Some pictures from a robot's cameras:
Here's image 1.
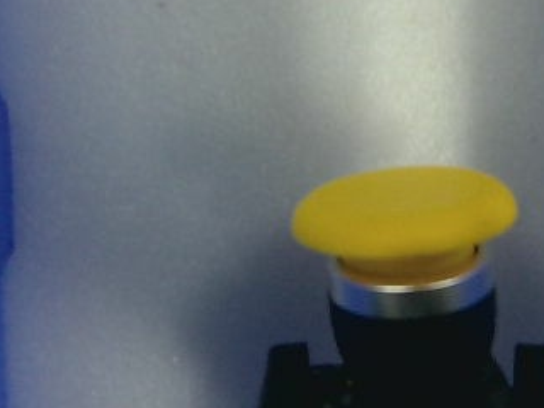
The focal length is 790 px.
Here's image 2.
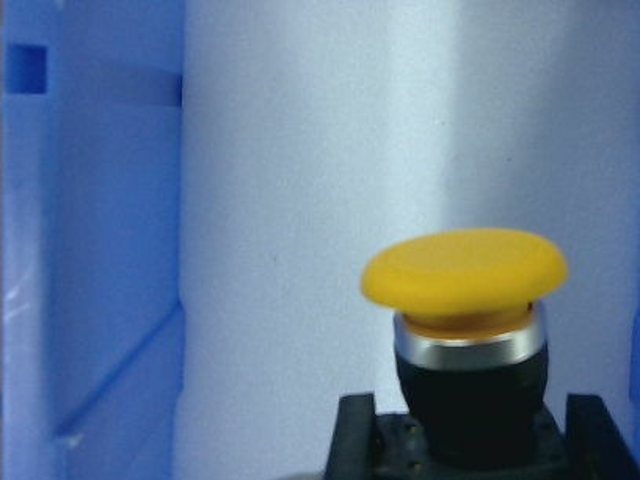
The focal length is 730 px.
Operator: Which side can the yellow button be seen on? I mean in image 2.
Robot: right
